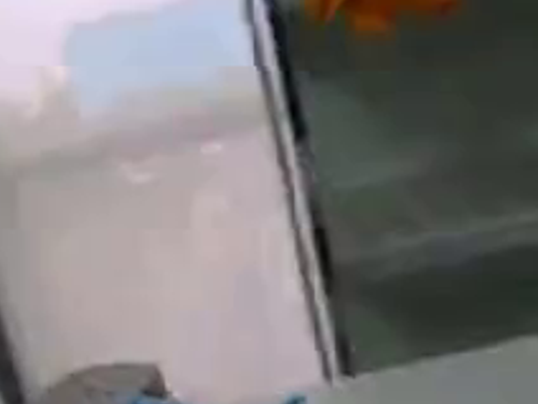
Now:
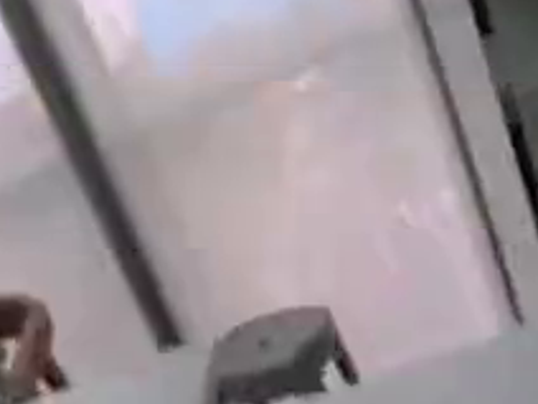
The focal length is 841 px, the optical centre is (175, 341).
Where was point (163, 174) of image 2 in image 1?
[19, 213]
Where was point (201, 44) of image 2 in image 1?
[70, 94]
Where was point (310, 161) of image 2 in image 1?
[162, 222]
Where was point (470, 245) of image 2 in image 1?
[303, 324]
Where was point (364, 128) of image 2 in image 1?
[215, 198]
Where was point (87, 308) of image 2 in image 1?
out of view
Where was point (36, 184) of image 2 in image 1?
out of view
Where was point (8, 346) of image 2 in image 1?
out of view
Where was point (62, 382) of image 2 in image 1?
out of view
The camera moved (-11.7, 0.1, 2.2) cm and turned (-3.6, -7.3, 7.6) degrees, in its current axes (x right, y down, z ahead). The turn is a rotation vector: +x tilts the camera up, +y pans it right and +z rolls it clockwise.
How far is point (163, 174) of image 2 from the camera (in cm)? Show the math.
In image 1: (19, 213)
Lens distortion: small
Corrected for the turn = (19, 213) rotated by (3.6, 7.3, -7.6) degrees = (108, 176)
Disparity in x = 108 - 163 = -55 px
Pixels from centre = 108 - 175 = -67 px
Depth = (focal length · move right - pixels from centre · move ahead) / disparity = (841 · (-11.7) - (-67) · 2.2) / (-55) = (-9839.7 - (-147.4)) / (-55) = -9692.3 / (-55) = 176.2 cm
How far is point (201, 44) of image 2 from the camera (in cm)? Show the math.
In image 1: (70, 94)
Lens distortion: small
Corrected for the turn = (70, 94) rotated by (3.6, 7.3, -7.6) degrees = (141, 48)
Disparity in x = 141 - 201 = -60 px
Pixels from centre = 141 - 175 = -34 px
Depth = (focal length · move right - pixels from centre · move ahead) / disparity = (841 · (-11.7) - (-34) · 2.2) / (-60) = (-9839.7 - (-74.8)) / (-60) = -9764.9 / (-60) = 162.7 cm
